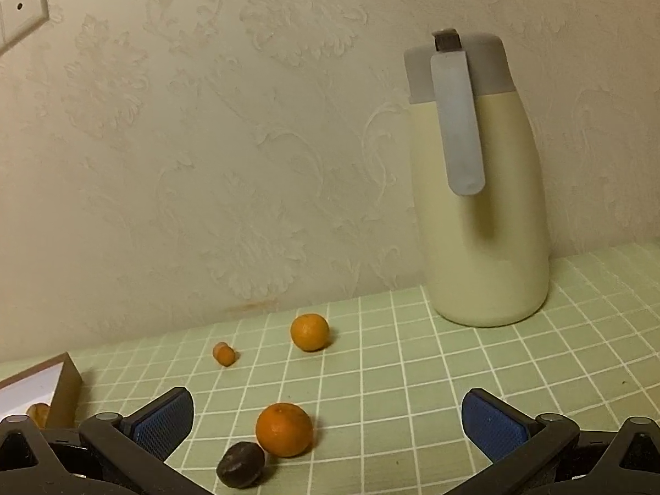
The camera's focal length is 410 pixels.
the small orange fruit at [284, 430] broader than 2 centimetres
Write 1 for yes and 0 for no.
1
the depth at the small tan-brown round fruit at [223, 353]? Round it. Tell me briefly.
Estimated at 42 centimetres.
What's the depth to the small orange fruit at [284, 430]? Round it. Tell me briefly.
28 centimetres or so.
